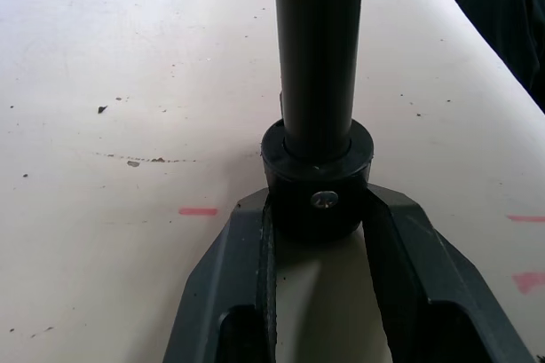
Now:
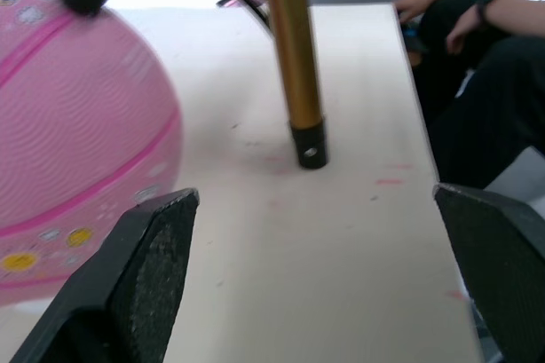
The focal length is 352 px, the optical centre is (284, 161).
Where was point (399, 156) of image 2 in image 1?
[517, 170]
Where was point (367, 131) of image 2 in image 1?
[423, 106]
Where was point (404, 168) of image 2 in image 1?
[542, 203]
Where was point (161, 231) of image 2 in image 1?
on the gripper
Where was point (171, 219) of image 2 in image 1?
on the gripper
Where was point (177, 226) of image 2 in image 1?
on the gripper
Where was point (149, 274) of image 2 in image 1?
on the gripper
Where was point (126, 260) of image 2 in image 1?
on the gripper
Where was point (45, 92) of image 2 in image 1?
out of view
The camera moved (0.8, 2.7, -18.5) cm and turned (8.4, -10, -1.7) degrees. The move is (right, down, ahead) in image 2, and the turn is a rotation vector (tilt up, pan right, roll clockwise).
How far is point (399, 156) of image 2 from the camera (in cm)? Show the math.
Match in image 1: (517, 170)
Lens distortion: small
Without the rotation = (517, 170) rotated by (-8.4, 10, 1.7) degrees = (622, 237)
Parallax in x = 622 - 399 = 223 px
Pixels from centre = 622 - 284 = 338 px
Depth = (focal length * move right - pixels from centre * move ahead) / parallax = (352 * 0.8 - 338 * (-18.5)) / 223 = (281.6 - (-6253)) / 223 = 6534.6 / 223 = 29.3 cm
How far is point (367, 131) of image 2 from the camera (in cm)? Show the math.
Match in image 1: (423, 106)
Lens distortion: small
Without the rotation = (423, 106) rotated by (-8.4, 10, 1.7) degrees = (499, 161)
Parallax in x = 499 - 367 = 132 px
Pixels from centre = 499 - 284 = 215 px
Depth = (focal length * move right - pixels from centre * move ahead) / parallax = (352 * 0.8 - 215 * (-18.5)) / 132 = (281.6 - (-3977.5)) / 132 = 4259.1 / 132 = 32.3 cm
